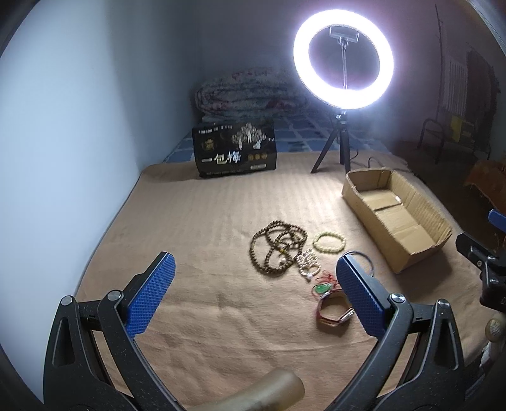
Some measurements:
Give me the width of the black snack bag, please.
Options: 14.8 cm | 3.1 cm | 6.7 cm
-> 14.8 cm
Please, the length of the black snack bag?
Options: 101.4 cm | 62.2 cm | 38.1 cm | 23.4 cm
-> 23.4 cm
Which is at less depth: the tan blanket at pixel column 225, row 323 or the black snack bag?
Options: the black snack bag | the tan blanket
-> the tan blanket
